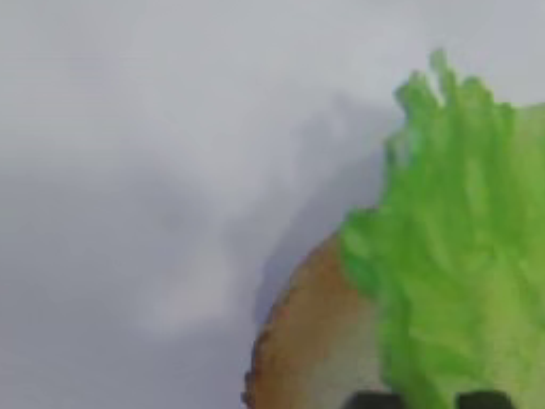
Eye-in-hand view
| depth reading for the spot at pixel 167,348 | 24 centimeters |
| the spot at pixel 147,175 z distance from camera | 24 centimeters |
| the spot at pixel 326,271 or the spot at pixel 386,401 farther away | The spot at pixel 326,271 |
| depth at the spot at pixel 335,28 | 23 centimeters |
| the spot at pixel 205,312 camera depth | 24 centimeters |
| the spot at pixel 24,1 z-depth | 25 centimeters |
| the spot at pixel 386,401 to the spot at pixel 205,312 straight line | 13 centimeters |
